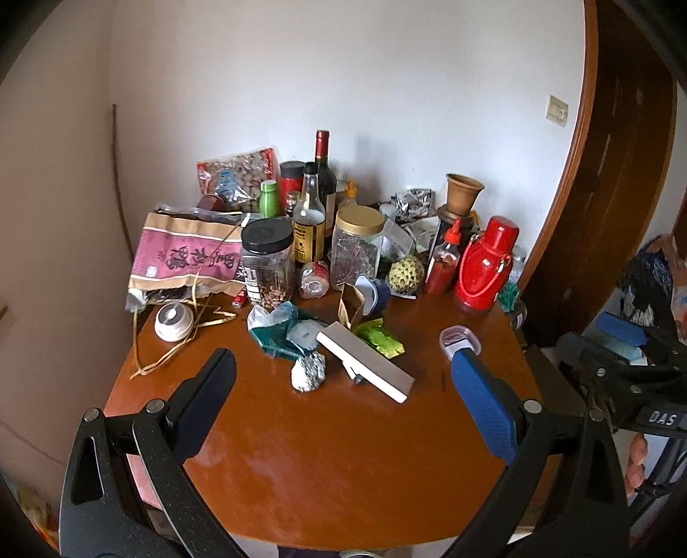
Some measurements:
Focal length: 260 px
Depth reading at the wooden table seen at x=344, y=451 in mm? A rough figure will do. Digits only.
Answer: 298
Depth reading at the long grey-and-white block seen at x=365, y=365 in mm? A rough figure will do. Digits only.
Answer: 358
Depth reading at the torn teal-and-white wrapper seen at x=279, y=331 in mm? A rough figure will do. Digits only.
Answer: 385
Depth reading at the crushed green wrapper seen at x=380, y=341 in mm? A rough figure will do. Digits only.
Answer: 416
Depth reading at the red flask seen at x=483, y=266 in mm? A rough figure will do. Digits only.
Answer: 456
Depth reading at the opened brown carton seen at x=352, y=309 in mm? A rough figure will do. Digits only.
Answer: 468
What's the distance to the crumpled foil ball seen at x=308, y=372 from the camera position in mm? A rough figure will do. Digits only.
Answer: 347
In this photo, does the surface at x=427, y=328 lie less than 850 mm from the point the shot was taken from?
Answer: Yes.
